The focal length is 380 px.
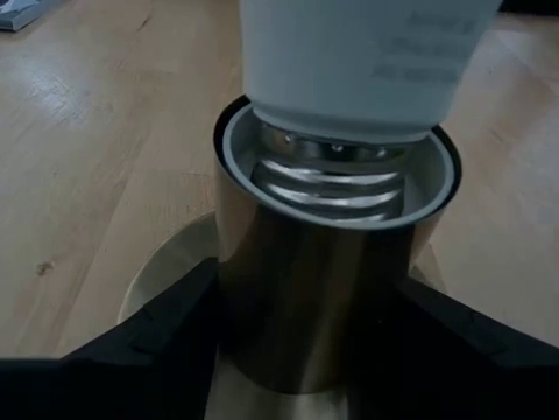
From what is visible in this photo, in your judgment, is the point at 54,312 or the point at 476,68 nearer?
the point at 54,312

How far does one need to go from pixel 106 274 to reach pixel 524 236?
0.170 meters

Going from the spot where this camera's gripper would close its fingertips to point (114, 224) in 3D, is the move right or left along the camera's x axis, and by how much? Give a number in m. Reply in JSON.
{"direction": "left", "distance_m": 0.069}

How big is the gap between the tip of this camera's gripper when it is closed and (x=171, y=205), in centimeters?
7.2

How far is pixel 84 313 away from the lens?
0.119m

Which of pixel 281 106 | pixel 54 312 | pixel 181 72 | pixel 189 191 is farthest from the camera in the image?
pixel 181 72

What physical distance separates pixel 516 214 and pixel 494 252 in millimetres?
31

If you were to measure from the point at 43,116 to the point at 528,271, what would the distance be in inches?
9.42

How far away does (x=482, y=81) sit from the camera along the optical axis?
27.2 cm

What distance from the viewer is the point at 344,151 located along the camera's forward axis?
6.4 cm

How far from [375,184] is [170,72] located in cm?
21.0

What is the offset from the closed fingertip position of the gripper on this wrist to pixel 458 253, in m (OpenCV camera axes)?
(0.068, -0.002, 0.045)

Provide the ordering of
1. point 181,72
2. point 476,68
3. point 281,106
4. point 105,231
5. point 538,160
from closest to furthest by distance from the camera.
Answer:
1. point 281,106
2. point 105,231
3. point 538,160
4. point 181,72
5. point 476,68

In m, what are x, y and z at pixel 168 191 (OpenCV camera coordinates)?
(-0.049, -0.008, 0.163)

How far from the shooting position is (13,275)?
126 mm

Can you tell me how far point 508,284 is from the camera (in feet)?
0.481

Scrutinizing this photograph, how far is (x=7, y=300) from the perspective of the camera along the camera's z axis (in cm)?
11.9

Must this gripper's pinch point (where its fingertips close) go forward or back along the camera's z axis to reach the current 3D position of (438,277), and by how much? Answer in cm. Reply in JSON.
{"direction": "forward", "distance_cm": 3.5}

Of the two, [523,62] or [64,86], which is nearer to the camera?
[64,86]

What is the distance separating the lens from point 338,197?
6.7 centimetres

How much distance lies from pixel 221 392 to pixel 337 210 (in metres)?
0.064

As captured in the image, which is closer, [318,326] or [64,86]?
[318,326]

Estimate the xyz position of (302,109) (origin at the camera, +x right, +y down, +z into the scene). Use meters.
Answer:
(0.004, -0.016, 0.060)

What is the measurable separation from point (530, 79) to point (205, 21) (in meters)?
0.250

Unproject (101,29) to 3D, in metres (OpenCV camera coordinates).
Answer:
(-0.135, -0.137, 0.279)

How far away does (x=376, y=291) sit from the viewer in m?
0.076

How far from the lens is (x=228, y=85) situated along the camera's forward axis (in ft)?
0.766
